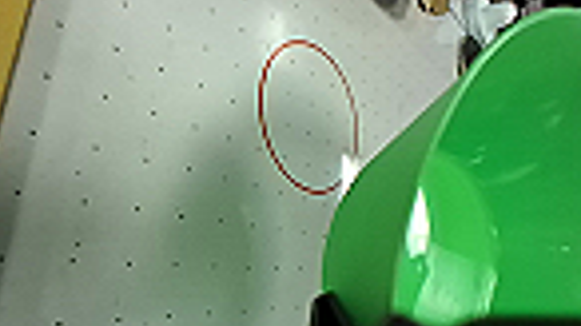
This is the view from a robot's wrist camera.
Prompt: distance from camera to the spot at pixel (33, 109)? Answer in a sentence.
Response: Along the camera's viewing axis, the spot at pixel (33, 109) is 14.7 cm out.

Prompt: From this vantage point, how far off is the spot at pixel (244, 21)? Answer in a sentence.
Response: The range from the camera to the spot at pixel (244, 21) is 24.3 cm.

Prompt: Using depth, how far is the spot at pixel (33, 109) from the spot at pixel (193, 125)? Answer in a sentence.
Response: Measured in 3D, the distance from the spot at pixel (33, 109) to the spot at pixel (193, 125) is 7.7 cm.

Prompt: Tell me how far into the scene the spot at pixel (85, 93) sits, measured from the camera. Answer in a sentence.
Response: From the lens, the spot at pixel (85, 93) is about 16.3 cm away.

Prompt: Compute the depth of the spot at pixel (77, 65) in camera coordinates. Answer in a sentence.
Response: The camera sees the spot at pixel (77, 65) at a depth of 16.2 cm.

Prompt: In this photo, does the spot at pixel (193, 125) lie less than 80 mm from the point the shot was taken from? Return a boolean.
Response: False

